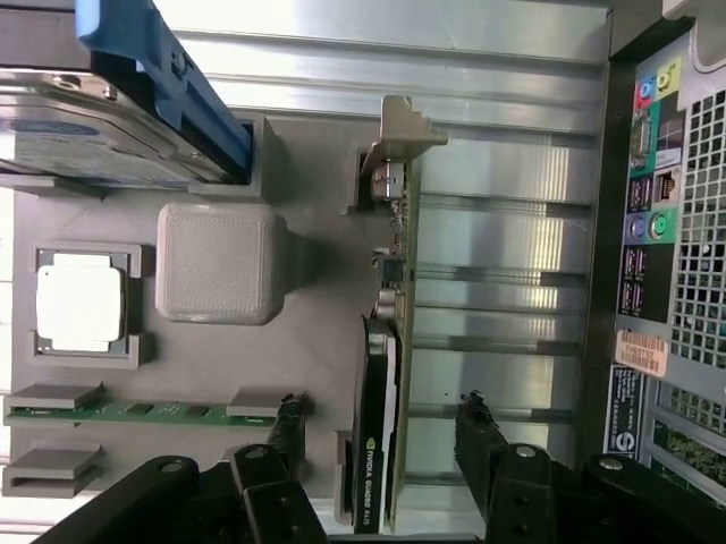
From the camera's viewpoint, the closer of the hard drive at (102, 124) and the processor chip at (79, 305) is the hard drive.
Seen from the camera, the memory stick at (136, 410) lies at a depth of 228 mm.
The depth of pixel (624, 54) is 227 mm.
